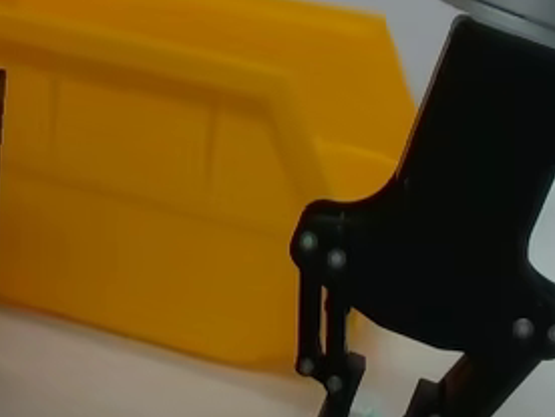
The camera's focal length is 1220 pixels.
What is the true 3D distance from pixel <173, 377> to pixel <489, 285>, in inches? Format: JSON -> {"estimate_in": 6.2}
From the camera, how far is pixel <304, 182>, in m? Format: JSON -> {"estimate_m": 0.426}
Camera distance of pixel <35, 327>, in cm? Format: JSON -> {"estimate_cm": 47.7}
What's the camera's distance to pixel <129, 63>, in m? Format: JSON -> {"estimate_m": 0.428}
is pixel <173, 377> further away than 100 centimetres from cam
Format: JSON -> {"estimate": false}
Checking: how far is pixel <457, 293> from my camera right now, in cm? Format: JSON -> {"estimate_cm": 33.9}
